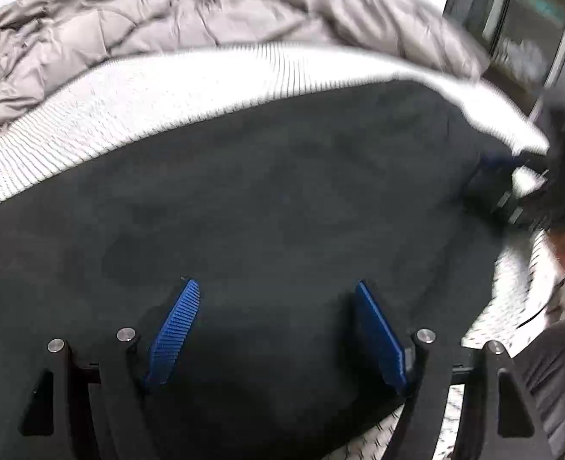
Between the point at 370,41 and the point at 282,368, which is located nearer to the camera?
the point at 282,368

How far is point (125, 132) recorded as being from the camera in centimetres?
27.4

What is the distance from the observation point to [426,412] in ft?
0.146

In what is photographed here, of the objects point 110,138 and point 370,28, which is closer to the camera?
point 110,138

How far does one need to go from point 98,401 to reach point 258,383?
0.078 metres

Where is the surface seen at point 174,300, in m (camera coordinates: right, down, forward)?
(-0.040, 0.027, 0.090)

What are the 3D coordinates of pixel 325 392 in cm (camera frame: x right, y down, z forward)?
(2.1, 7.9, 10.9)

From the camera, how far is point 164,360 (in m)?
0.073

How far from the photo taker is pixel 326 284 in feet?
0.469

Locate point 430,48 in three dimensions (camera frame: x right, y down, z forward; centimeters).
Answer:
(34.9, -41.1, 43.1)

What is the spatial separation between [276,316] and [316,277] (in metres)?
0.032

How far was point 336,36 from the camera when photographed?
0.467m

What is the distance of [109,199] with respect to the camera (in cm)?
18.1

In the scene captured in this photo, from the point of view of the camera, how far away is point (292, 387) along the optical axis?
4.33 inches

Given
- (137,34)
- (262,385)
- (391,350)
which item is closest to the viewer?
(391,350)

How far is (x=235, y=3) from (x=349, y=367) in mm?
671

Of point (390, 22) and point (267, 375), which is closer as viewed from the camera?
point (267, 375)

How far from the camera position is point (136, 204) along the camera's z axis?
18.1cm

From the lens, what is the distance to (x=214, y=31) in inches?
16.83

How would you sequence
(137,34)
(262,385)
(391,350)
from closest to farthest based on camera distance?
(391,350) → (262,385) → (137,34)

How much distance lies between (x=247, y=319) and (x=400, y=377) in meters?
0.084

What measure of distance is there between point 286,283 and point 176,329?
69 mm

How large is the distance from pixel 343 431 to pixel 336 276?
0.280 ft
